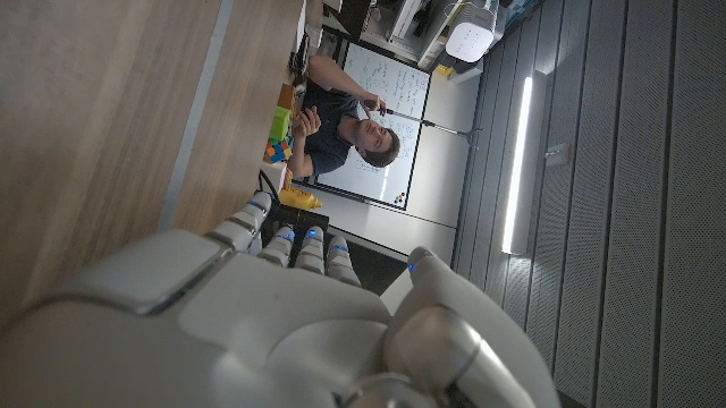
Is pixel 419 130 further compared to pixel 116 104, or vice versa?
pixel 419 130

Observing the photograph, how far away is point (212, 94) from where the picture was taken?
22.7cm

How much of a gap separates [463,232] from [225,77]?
2.52 metres

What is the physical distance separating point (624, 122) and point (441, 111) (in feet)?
5.03

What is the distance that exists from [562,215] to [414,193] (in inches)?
47.23

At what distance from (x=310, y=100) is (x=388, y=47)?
1449mm

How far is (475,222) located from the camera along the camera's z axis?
2.31m

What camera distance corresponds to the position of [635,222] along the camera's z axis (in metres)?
1.18

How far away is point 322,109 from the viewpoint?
4.396 feet

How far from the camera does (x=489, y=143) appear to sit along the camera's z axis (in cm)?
238.9

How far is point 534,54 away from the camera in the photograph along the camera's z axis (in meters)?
2.07

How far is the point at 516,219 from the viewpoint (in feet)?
5.80

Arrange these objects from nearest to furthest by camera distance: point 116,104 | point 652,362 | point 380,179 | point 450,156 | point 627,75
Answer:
1. point 116,104
2. point 652,362
3. point 627,75
4. point 380,179
5. point 450,156

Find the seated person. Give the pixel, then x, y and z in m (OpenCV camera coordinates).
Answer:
(340, 125), at (-0.094, -0.430, 1.375)

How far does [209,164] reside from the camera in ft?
0.82

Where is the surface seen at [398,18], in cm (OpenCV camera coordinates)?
(35.0, -152.6, 216.7)

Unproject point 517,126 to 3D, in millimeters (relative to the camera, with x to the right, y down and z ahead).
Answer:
(1205, -584, 1896)

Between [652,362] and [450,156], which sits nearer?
[652,362]
